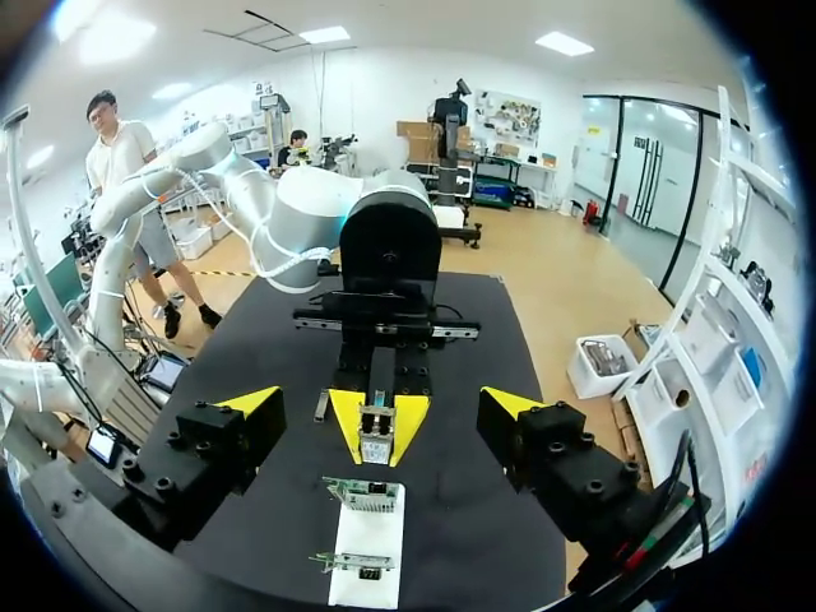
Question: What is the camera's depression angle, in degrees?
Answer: 39 deg.

